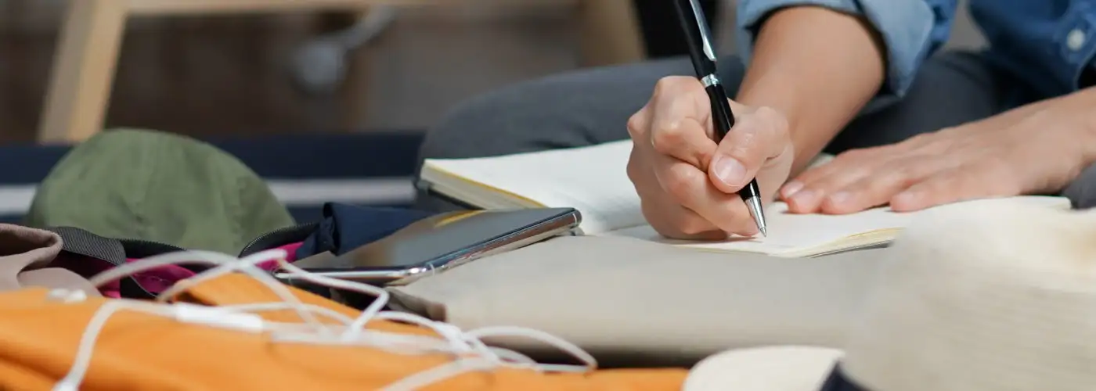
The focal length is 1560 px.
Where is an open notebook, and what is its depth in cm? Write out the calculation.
Location: (621, 202)
Opposite edges: (424, 171), (1065, 206)
Apparent size = √((1065 − 424)² + (206 − 171)²) = 642 px
True size ≈ 29.2 cm
Distance = focal length × true size / apparent size = 1560 × 29.2 / 642 = 71.0 cm
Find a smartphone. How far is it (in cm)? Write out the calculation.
Location: (441, 245)
Opposite edges: (276, 276), (581, 215)
Apparent size = √((581 − 276)² + (276 − 215)²) = 311 px
True size ≈ 12.0 cm
Distance = focal length × true size / apparent size = 1560 × 12.0 / 311 = 60.2 cm
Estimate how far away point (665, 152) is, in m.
0.624
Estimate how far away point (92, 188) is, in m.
0.719
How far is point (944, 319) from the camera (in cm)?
41.0
